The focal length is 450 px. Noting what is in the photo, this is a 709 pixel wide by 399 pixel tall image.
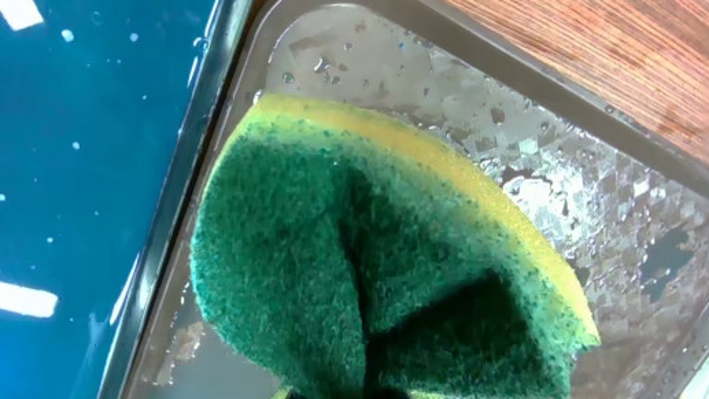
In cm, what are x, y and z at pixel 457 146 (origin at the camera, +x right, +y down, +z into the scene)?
(5.3, -2.8, 23.3)

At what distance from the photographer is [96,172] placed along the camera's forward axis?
0.187 m

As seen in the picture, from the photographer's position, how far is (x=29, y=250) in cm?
18.8

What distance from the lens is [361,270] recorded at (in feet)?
0.253

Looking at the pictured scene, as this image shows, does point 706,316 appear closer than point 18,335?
No

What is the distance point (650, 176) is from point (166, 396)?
0.316 metres

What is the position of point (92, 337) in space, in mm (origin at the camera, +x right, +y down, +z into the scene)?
(-126, 66, 209)

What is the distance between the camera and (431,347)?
0.253ft

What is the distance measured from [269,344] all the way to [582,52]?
23.7cm

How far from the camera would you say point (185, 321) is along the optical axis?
221 mm

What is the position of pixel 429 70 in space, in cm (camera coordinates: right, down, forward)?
(3.6, -6.2, 21.6)

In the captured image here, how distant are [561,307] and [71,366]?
0.228m

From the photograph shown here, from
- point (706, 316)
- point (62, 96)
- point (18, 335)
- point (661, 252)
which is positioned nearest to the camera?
point (62, 96)

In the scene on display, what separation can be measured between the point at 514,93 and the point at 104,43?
189 mm

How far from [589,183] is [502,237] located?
225 millimetres

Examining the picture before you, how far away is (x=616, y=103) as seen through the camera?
0.844 feet

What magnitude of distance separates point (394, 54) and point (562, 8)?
0.095 meters

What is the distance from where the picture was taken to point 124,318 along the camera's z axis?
21.0 centimetres

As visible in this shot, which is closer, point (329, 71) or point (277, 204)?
point (277, 204)

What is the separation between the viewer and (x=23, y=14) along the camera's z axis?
16.3 centimetres

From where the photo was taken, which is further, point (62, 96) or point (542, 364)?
point (62, 96)

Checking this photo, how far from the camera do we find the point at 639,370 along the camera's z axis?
0.349m

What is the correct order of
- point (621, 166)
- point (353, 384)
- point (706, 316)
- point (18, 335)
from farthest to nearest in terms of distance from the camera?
point (706, 316), point (621, 166), point (18, 335), point (353, 384)
